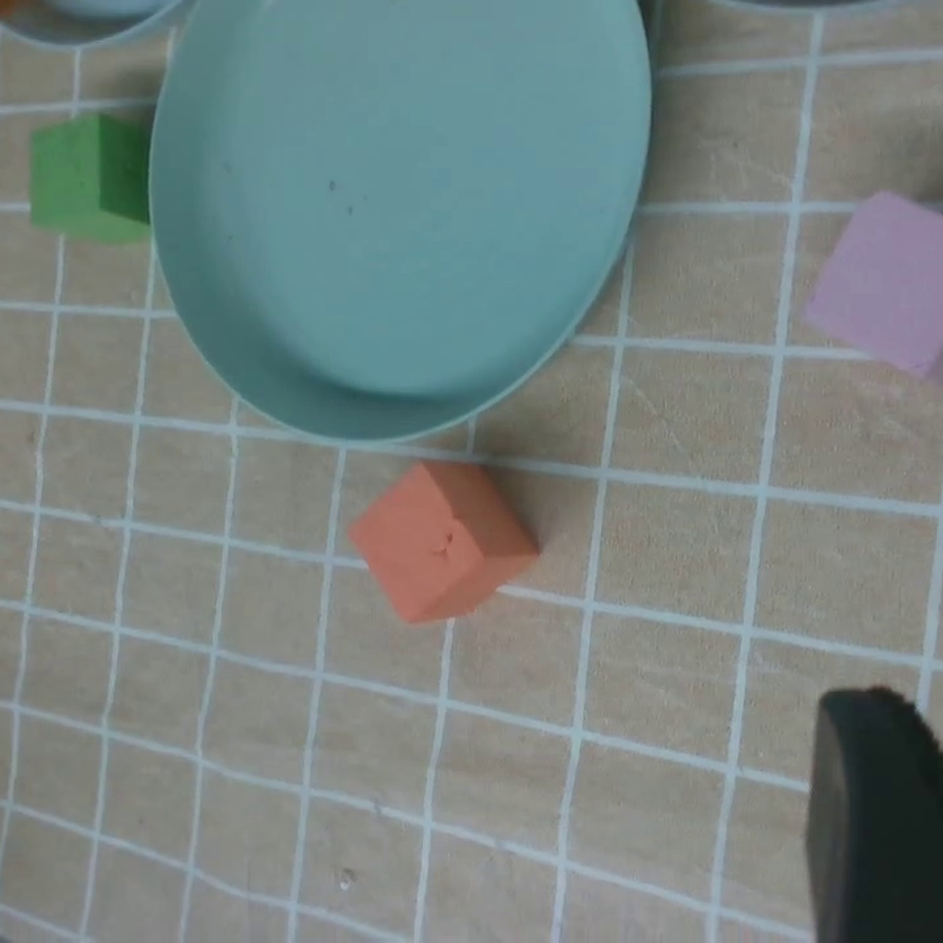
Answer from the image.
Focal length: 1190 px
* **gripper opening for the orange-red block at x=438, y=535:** 5 cm.
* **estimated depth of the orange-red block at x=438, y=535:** 35 cm.
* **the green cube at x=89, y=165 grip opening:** 4 cm.
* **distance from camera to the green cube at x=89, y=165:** 42 cm.
